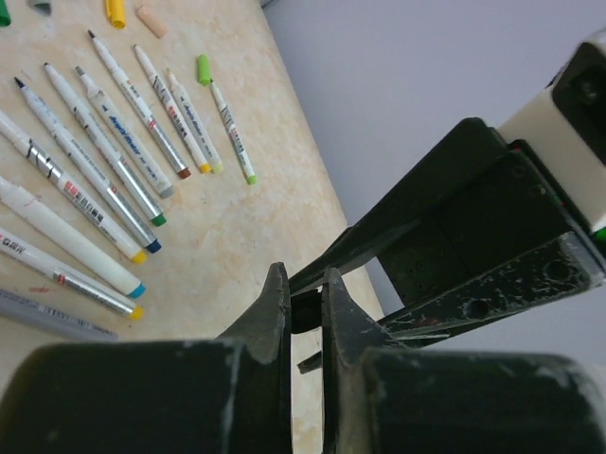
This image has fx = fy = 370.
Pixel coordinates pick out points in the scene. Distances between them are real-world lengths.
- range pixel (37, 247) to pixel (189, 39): 33 centimeters.
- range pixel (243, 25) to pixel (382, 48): 26 centimeters.
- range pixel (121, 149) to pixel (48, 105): 5 centimeters.
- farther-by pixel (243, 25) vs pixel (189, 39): 17 centimeters.
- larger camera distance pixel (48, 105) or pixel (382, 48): Pixel (382, 48).
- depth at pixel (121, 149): 28 centimeters.
